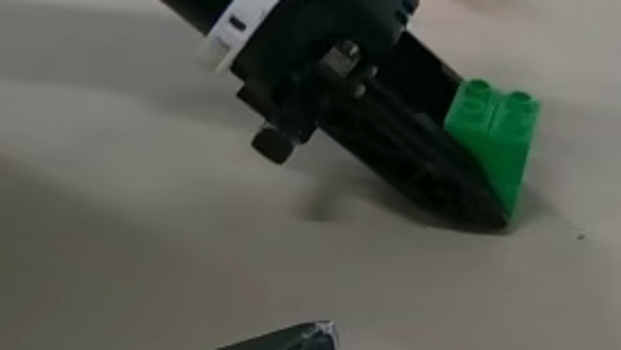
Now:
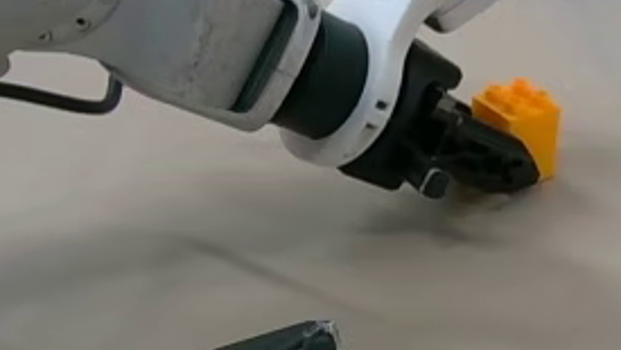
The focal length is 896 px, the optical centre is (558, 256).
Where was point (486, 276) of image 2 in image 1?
hidden
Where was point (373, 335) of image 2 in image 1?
hidden
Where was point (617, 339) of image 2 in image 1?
hidden
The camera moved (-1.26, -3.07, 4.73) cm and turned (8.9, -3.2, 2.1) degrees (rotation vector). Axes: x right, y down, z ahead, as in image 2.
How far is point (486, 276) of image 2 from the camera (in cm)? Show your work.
Same point in image 1: hidden, so can't triangulate
Depth: about 36.4 cm
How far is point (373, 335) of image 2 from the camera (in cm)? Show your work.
Same point in image 1: hidden, so can't triangulate
Depth: about 32.6 cm
